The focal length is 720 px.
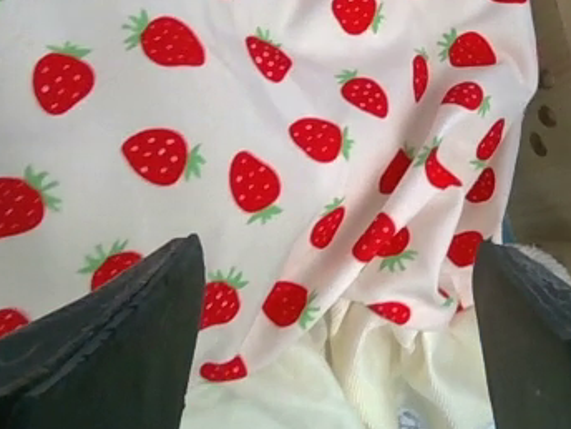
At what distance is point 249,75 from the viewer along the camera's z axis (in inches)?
8.36

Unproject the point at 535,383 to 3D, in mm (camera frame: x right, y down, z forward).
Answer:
(36, 24, 101)

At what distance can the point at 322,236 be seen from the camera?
8.80 inches

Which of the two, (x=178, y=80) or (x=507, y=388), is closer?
(x=507, y=388)

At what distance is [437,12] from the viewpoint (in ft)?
0.856

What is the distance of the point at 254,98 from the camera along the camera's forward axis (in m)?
0.210

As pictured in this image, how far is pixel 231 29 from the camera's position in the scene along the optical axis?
215mm

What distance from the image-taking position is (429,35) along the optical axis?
25.8 cm

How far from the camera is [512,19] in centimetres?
26.6

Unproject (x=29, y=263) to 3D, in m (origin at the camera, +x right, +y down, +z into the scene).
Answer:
(-0.065, 0.012, 0.188)

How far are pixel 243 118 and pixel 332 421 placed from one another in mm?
124

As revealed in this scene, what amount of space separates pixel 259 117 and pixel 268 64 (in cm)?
2.0

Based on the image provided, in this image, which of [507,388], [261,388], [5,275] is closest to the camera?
[507,388]

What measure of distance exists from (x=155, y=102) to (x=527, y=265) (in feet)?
0.378

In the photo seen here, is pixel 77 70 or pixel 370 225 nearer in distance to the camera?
pixel 77 70

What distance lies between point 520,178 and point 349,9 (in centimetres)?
16.7

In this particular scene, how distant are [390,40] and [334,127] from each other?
48 millimetres

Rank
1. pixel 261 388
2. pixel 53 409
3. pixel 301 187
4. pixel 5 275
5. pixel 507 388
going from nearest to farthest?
pixel 53 409
pixel 507 388
pixel 5 275
pixel 301 187
pixel 261 388

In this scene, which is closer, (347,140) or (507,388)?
(507,388)

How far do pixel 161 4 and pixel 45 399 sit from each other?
153 millimetres

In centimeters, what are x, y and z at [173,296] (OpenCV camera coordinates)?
(-1.9, 1.4, 12.7)

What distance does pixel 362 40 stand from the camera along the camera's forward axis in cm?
24.2

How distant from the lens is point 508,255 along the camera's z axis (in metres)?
0.126
